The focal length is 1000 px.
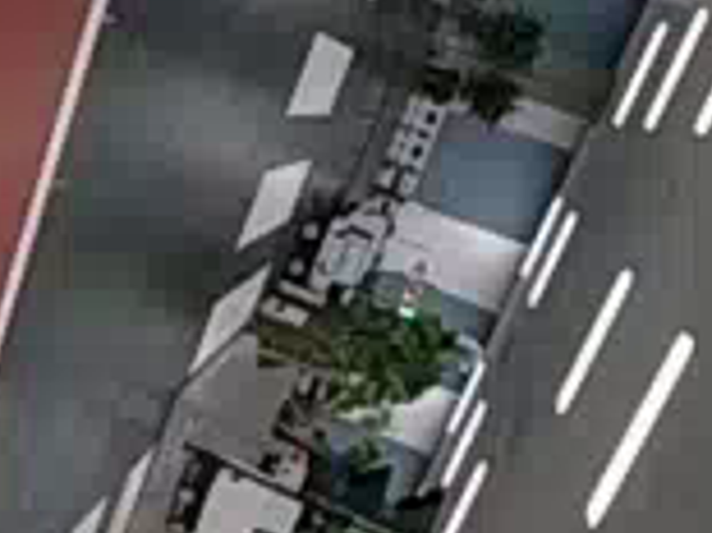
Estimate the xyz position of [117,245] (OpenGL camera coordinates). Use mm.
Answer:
(-971, 87, -3954)

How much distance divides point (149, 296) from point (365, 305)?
5484 millimetres

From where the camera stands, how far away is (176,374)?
20.433 feet

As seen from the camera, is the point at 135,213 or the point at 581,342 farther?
the point at 581,342

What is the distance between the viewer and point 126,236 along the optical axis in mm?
4042

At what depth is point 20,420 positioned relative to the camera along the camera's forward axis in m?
3.591

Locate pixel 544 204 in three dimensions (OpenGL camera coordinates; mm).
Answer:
(2566, 869, -15334)

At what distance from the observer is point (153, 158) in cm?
402.1

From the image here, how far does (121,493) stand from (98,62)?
3.586 metres

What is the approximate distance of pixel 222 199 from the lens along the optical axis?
5.595m

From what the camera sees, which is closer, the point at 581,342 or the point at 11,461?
the point at 11,461

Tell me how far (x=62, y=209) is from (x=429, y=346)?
6.864 metres

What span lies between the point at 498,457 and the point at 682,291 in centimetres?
404.1

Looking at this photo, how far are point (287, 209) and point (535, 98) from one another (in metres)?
7.787

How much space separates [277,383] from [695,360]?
4555 mm

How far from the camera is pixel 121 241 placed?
396.5 cm

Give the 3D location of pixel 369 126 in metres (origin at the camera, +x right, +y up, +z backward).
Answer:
(0.081, 1.550, -11.487)

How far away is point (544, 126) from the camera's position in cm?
1525.6

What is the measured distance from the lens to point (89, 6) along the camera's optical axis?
278.2 cm

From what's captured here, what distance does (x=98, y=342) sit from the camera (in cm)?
421.9
